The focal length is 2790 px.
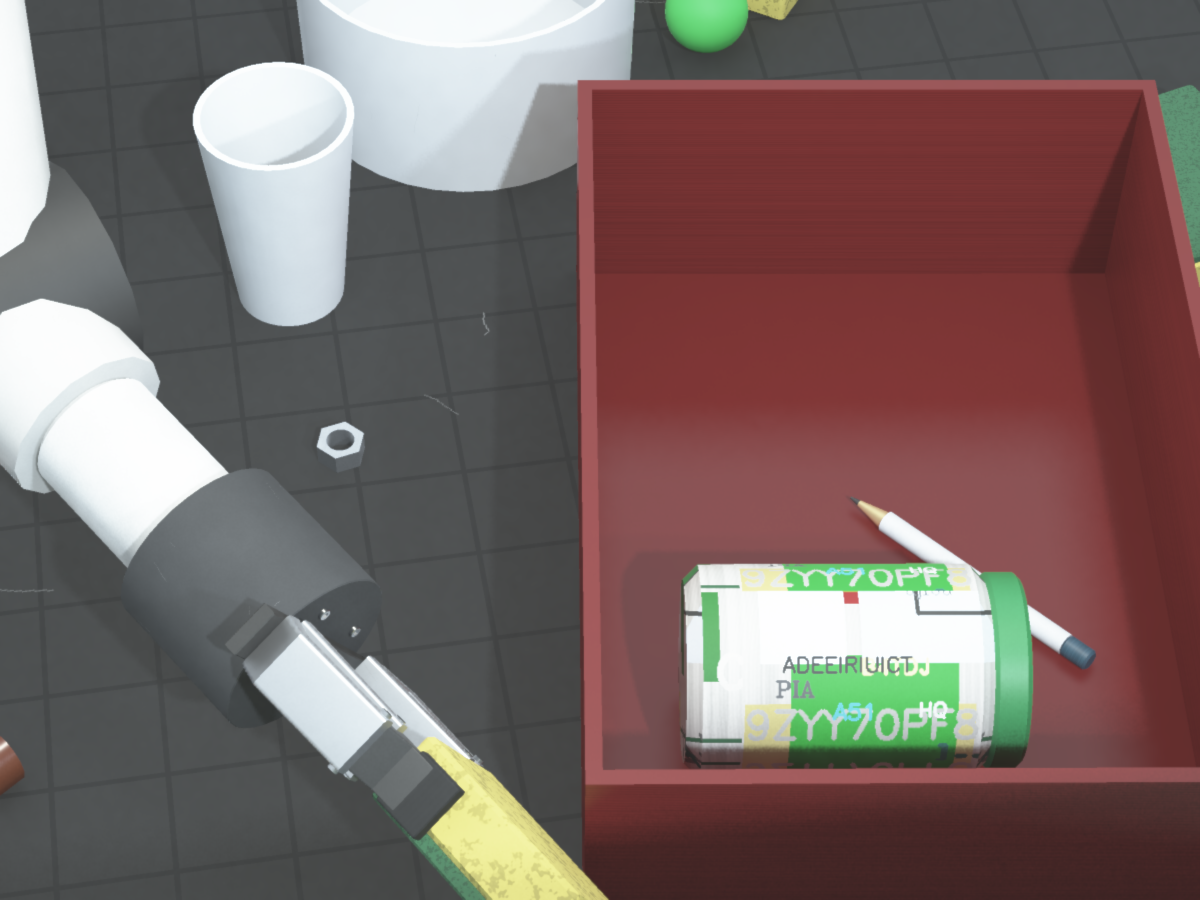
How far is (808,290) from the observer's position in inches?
52.37

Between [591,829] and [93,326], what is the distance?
274 mm

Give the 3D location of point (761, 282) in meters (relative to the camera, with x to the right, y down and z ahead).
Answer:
(0.077, -0.080, 1.333)

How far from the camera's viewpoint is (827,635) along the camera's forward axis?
3.572 ft

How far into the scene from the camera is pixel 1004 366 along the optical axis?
129.9 centimetres

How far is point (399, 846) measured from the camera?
1.125 metres

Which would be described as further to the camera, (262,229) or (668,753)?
(262,229)

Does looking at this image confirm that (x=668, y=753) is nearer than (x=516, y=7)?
Yes

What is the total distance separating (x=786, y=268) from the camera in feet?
4.379

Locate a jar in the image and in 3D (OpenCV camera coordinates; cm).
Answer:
[853,667], at (9.9, 8.5, 108.6)

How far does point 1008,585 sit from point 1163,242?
0.193m

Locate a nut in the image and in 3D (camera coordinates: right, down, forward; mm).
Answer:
(337, 438), at (-119, -5, 1263)

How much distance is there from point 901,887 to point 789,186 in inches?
14.74

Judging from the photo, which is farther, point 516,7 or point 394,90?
point 516,7

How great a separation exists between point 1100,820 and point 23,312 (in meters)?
0.450

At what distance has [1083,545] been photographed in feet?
4.031

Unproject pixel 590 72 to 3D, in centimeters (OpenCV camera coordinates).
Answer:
(-0.5, -18.3, 135.3)

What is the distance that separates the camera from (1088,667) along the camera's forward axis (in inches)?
46.58

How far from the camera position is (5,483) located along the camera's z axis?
124.9 cm
